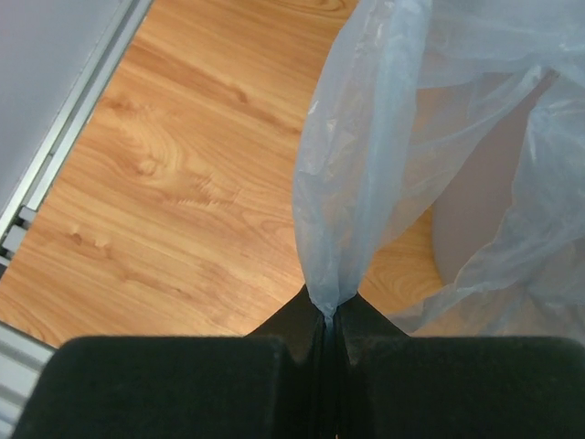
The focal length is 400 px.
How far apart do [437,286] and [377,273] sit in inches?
2.00

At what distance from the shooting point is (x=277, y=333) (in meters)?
0.085

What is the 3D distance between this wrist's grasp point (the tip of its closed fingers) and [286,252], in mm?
184

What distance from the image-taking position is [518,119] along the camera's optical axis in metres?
0.221

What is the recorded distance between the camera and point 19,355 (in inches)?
13.46

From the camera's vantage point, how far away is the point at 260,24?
35.6 cm

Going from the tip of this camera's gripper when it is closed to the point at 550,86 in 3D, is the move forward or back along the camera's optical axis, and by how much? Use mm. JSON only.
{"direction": "forward", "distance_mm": 61}

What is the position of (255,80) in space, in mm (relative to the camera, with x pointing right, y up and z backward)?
(-31, 121, -350)

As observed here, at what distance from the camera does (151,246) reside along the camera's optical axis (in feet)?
1.123

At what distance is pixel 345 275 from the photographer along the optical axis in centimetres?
11.4

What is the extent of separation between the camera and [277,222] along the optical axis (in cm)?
33.4

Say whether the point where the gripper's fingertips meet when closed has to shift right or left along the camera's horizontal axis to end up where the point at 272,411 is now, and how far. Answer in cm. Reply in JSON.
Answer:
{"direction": "left", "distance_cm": 1.6}

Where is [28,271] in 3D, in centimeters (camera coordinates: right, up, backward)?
(-22.0, -4.3, -35.0)

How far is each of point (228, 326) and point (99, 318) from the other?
0.352ft

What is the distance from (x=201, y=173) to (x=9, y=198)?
0.205m

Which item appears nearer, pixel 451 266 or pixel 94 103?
pixel 451 266

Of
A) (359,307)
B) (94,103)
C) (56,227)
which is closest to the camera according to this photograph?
(359,307)

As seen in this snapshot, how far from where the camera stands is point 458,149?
0.211 m

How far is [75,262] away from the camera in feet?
1.139

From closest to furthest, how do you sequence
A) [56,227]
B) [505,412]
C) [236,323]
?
[505,412] → [236,323] → [56,227]

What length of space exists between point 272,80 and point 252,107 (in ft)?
0.097

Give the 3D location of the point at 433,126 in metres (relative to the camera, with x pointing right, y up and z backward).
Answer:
(0.078, 0.051, -0.212)

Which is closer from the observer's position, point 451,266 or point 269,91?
point 451,266

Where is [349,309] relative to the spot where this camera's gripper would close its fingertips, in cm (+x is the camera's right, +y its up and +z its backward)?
(0.0, -0.3, 4.9)

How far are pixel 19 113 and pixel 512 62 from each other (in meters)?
0.407

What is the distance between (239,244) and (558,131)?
243mm

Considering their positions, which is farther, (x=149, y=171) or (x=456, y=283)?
(x=149, y=171)
